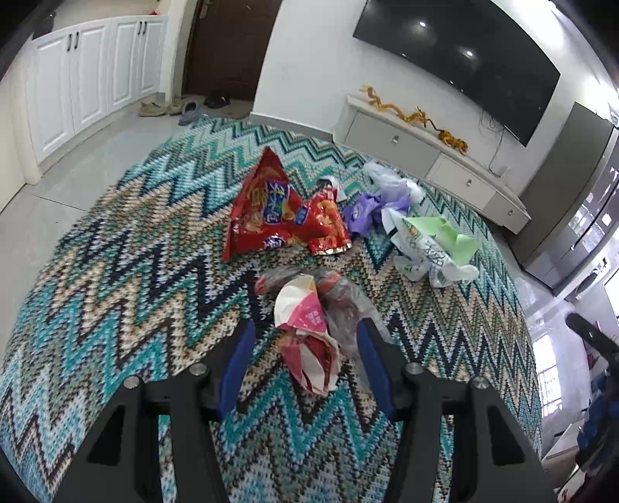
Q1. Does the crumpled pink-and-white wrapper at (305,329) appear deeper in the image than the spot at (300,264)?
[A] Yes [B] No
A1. [B] No

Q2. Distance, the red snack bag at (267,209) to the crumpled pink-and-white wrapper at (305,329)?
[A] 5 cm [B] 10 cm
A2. [B] 10 cm

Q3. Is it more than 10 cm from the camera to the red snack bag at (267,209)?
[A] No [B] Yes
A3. [B] Yes

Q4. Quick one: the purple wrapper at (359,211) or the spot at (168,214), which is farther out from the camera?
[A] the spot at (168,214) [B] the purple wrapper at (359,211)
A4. [B] the purple wrapper at (359,211)

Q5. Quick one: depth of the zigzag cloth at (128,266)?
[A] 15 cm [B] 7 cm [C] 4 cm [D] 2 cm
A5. [A] 15 cm

